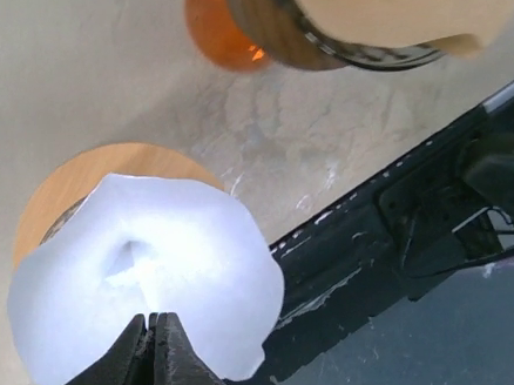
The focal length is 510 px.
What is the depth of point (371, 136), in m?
0.43
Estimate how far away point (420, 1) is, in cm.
21.9
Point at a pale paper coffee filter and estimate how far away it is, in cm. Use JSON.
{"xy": [144, 274], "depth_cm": 25.3}
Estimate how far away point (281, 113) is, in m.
0.41
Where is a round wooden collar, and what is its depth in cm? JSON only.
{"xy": [141, 160], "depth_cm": 25.1}
